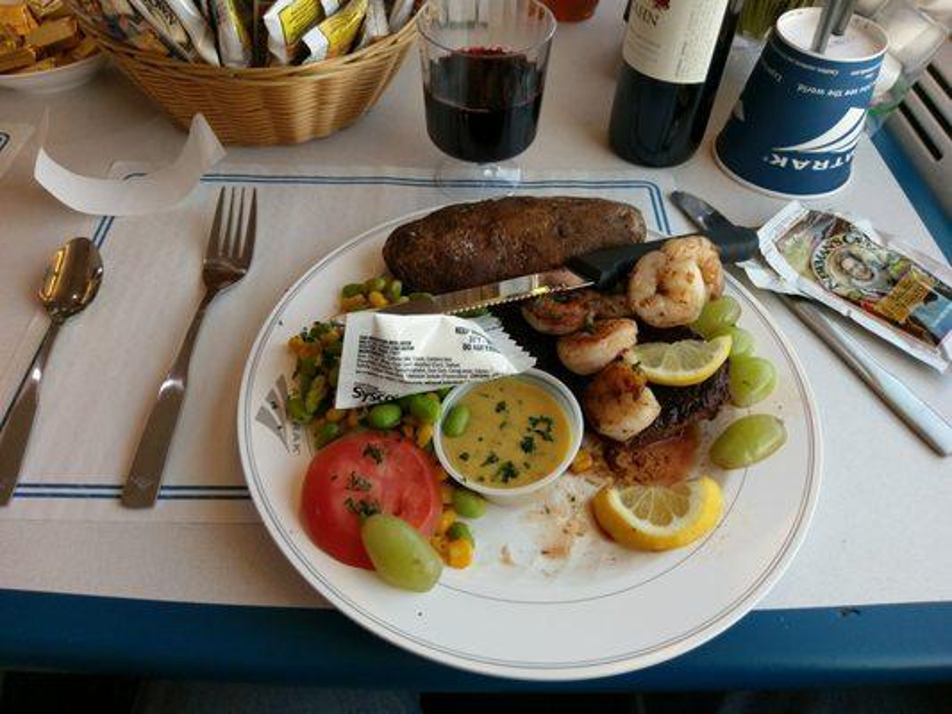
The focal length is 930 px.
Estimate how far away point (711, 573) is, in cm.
37.1
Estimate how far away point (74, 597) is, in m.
0.373
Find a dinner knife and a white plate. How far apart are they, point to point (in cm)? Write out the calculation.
Dinner knife: at (574, 275), depth ≈ 45.7 cm
White plate: at (511, 543), depth ≈ 39.2 cm
Gap across the image ≈ 12.3 cm
Depth gap = 45.7 − 39.2 = 6.5 cm
Distance = √(gap across the image² + depth gap²) = √(12.3² + 6.5²) = 13.9 cm
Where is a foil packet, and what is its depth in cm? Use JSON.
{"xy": [420, 356], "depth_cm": 41.0}
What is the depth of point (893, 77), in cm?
54.4
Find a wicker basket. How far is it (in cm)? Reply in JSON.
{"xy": [263, 91], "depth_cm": 50.2}
